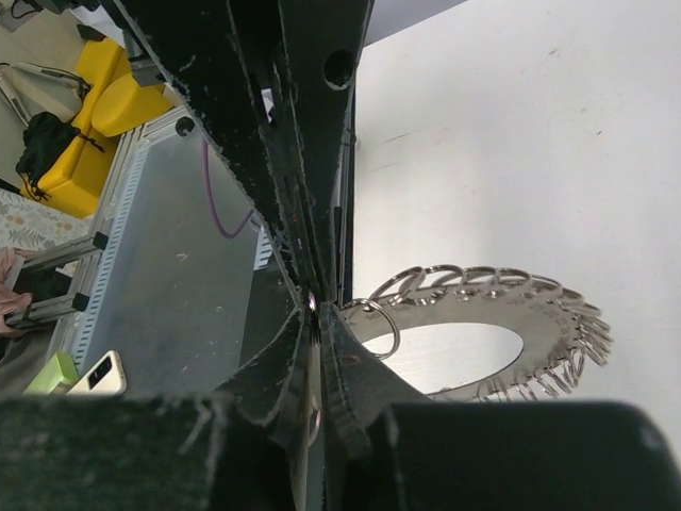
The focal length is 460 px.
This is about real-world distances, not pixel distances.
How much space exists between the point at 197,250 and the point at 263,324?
0.672 feet

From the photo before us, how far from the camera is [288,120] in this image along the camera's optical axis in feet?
0.354

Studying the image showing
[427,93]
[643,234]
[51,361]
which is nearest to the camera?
[643,234]

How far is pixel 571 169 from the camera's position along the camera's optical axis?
0.461 metres

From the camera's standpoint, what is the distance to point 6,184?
2.249 m

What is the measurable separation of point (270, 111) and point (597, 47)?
0.535m

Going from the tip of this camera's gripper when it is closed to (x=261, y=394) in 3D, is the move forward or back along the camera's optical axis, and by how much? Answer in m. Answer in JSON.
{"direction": "back", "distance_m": 0.072}

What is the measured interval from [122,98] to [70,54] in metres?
0.813

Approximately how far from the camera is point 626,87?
473 mm

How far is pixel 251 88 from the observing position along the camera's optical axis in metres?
0.099

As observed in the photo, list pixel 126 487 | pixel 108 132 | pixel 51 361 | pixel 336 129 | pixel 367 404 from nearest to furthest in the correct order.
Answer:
pixel 126 487
pixel 367 404
pixel 336 129
pixel 51 361
pixel 108 132

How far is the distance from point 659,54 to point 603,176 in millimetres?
147

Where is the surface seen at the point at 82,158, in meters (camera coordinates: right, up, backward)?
(-1.257, 0.474, -2.170)

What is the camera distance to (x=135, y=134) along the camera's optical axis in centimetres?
98.5

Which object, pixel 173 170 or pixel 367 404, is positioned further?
pixel 173 170

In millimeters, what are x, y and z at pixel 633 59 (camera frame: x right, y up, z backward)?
(301, 202, -483)

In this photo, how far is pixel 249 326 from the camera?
0.573 meters

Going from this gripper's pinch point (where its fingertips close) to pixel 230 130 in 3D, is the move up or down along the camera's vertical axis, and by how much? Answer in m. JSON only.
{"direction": "up", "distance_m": 0.048}

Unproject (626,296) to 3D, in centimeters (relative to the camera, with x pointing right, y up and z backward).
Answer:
(23.5, -3.4, -38.7)

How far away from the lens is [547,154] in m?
0.482

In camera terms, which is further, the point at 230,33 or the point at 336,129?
the point at 336,129

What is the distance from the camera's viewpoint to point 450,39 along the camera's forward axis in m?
0.629

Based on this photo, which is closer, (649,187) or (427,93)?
(649,187)

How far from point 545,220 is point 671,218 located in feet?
0.322

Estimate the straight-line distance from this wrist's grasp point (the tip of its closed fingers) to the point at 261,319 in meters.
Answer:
0.433

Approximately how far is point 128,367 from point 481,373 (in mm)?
503

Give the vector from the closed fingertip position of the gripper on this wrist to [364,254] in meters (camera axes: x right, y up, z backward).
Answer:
(0.035, 0.020, -0.390)
